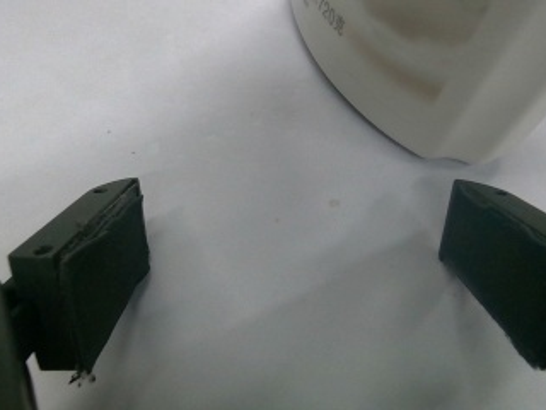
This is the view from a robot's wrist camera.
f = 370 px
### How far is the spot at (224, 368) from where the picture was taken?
94 millimeters

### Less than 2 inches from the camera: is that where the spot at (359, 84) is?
no

